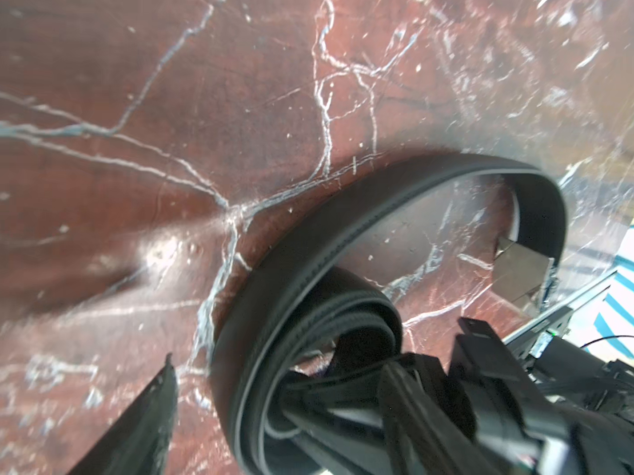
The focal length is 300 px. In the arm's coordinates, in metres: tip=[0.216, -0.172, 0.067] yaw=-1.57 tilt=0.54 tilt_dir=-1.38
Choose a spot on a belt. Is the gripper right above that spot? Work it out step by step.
Belt: pixel (277, 326)
Spot straight below the gripper: (220, 286)
Gap right in the picture ≈ 0.014 m
Gap up in the picture ≈ -0.007 m
Picture right, in the arm's axes = (cos(yaw), sin(yaw)) = (cos(-1.57), sin(-1.57)) = (0.001, -1.000)
Picture up, in the arm's axes = (-sin(yaw), cos(yaw)) = (1.000, 0.001)
Move = gap right × picture right + gap up × picture up = 0.014 × (0.001, -1.000) + (-0.007) × (1.000, 0.001) = (-0.007, -0.014) m
Goal = tip + move = (0.216, -0.172) + (-0.007, -0.014) = (0.209, -0.186) m
Length of the move = √((-0.007)² + (-0.014)²) = 0.016 m
Lined up (within 0.02 m)? 0.016 < 0.02, so yes
